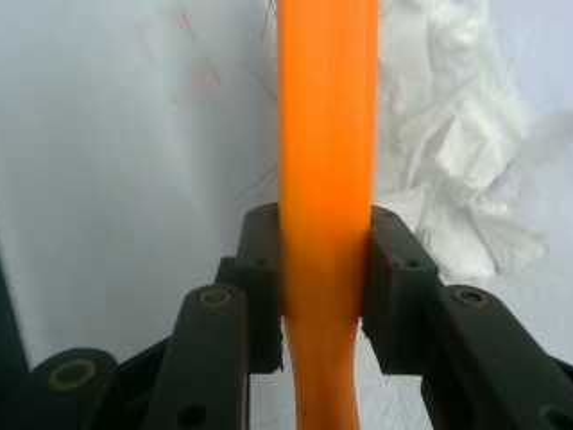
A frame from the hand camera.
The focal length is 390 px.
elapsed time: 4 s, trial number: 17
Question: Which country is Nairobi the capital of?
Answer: Nairobi is the capital of Kenya.

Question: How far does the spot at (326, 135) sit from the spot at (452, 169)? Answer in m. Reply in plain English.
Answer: The straight-line distance between the spot at (452, 169) and the spot at (326, 135) is 0.119 meters.

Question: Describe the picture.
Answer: Two black gripper jaws hold a long orange object over a pale surface with dark and reddish marks, beside a crumpled white heap.

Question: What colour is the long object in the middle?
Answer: It is bright orange.

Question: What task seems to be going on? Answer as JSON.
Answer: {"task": "gripping a long, smooth object above a pale surface"}

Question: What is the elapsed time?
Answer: The elapsed time is 4 s.

